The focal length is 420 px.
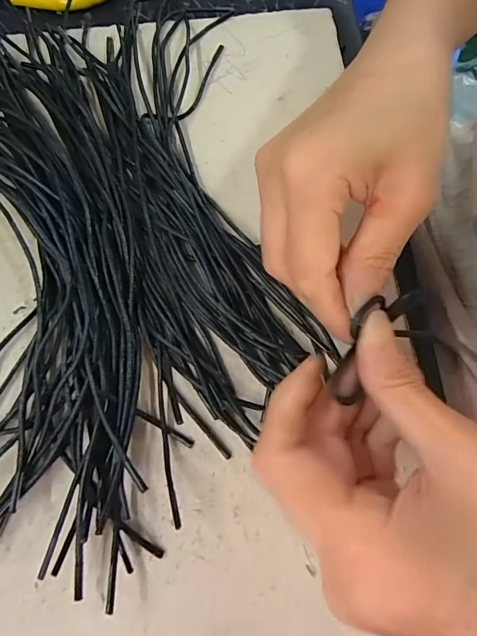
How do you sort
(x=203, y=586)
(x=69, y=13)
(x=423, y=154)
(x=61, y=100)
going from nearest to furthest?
1. (x=423, y=154)
2. (x=203, y=586)
3. (x=61, y=100)
4. (x=69, y=13)

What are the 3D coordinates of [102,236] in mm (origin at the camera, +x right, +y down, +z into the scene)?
(-79, -49, 234)

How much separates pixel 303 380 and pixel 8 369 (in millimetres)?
166

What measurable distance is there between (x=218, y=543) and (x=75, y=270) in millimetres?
153

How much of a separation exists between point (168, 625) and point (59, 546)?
6.1 cm

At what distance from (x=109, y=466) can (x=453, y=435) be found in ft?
0.505

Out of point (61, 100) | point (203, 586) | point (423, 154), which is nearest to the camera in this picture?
point (423, 154)

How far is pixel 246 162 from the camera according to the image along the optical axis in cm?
25.0

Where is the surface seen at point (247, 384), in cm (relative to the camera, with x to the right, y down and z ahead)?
(0.5, 3.1, 23.0)

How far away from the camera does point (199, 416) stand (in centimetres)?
22.8

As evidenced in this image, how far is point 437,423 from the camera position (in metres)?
0.146

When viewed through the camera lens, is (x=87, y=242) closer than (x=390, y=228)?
No

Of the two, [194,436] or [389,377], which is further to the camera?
[194,436]

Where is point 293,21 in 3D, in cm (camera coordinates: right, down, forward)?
(3.9, -21.5, 26.2)

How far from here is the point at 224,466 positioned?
0.744ft

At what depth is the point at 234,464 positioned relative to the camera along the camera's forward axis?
227mm

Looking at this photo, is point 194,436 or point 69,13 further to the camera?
point 69,13

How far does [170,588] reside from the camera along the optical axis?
0.219m

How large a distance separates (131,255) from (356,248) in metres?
0.131

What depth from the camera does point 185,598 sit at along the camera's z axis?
218 mm

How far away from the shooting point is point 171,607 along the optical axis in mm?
218

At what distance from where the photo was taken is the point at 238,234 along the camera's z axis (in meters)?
0.237

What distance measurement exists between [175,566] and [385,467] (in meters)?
0.113
